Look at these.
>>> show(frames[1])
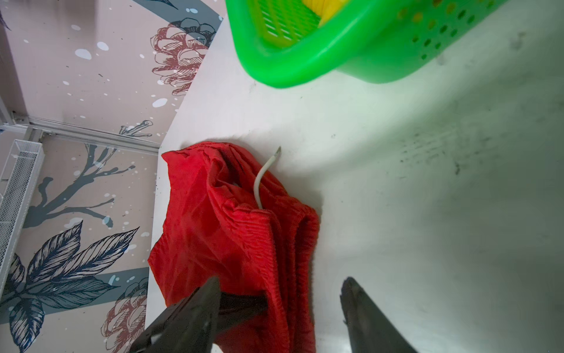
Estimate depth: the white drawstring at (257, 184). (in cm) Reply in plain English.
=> Looking through the camera, the white drawstring at (257, 184) is about 19.9 centimeters away.
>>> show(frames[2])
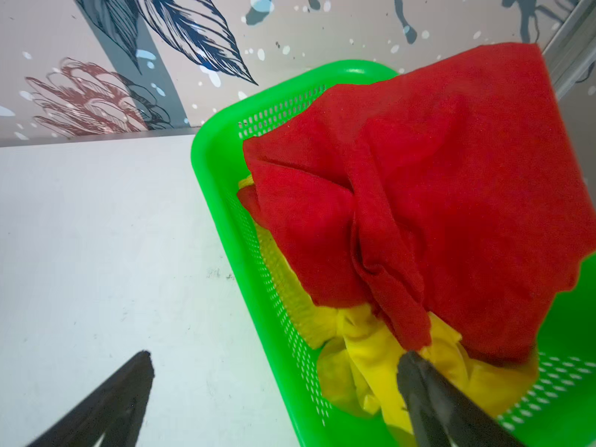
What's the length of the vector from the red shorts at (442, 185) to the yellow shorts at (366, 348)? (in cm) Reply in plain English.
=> The direct distance between the red shorts at (442, 185) and the yellow shorts at (366, 348) works out to 13.4 centimeters.
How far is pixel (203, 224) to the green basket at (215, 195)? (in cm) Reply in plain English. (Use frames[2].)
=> The real-world distance between pixel (203, 224) and the green basket at (215, 195) is approximately 11.0 centimeters.
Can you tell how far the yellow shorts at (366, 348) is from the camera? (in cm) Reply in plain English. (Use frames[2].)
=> The yellow shorts at (366, 348) appear at a camera distance of 18.9 centimeters.
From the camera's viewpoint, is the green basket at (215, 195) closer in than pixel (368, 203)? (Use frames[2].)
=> No.
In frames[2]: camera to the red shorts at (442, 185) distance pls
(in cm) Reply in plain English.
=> From the lens, the red shorts at (442, 185) are about 21.2 centimeters away.
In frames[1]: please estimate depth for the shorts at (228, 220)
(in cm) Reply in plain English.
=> The shorts at (228, 220) lie at roughly 17.1 centimeters from the camera.
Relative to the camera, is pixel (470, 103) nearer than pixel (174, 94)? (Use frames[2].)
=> Yes.
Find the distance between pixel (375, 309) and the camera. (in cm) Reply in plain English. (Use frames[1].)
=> Seen from the camera, pixel (375, 309) lies at a depth of 7.2 centimeters.
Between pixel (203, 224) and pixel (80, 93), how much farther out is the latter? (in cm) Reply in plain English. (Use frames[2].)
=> Pixel (80, 93) is more remote from the camera than pixel (203, 224) by 6.5 centimeters.
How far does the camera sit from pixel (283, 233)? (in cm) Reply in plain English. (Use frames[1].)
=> The z-distance from the camera to pixel (283, 233) is 16.5 centimeters.
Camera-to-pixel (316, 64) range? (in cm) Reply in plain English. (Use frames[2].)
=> Judging by eye, pixel (316, 64) is 39.0 centimeters from the camera.
